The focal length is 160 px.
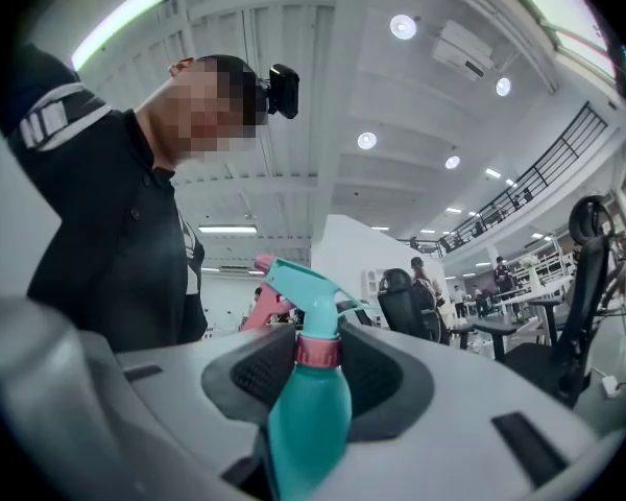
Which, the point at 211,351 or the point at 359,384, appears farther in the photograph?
the point at 359,384

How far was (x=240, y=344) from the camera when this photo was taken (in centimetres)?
6.3

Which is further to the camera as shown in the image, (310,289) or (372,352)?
(310,289)

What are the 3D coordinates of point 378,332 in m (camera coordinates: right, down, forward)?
(0.038, 0.048, 0.083)

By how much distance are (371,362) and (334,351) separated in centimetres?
3.3

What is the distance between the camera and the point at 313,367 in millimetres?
92

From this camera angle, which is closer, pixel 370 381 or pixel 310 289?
pixel 370 381

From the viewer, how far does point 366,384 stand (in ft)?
0.227

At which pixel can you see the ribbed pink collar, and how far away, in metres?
(317, 351), 0.093 metres

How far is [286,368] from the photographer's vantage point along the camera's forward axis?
0.090 meters

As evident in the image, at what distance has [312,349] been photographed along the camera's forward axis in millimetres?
94

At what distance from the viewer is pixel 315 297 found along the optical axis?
108 mm

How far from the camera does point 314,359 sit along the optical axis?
9.1cm

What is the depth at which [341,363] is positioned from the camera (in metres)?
0.097

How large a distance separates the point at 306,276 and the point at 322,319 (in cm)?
3.4

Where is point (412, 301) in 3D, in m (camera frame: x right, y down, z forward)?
(0.627, 0.325, 0.873)

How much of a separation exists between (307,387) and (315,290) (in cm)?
6.9

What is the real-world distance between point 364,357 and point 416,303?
104.0 cm
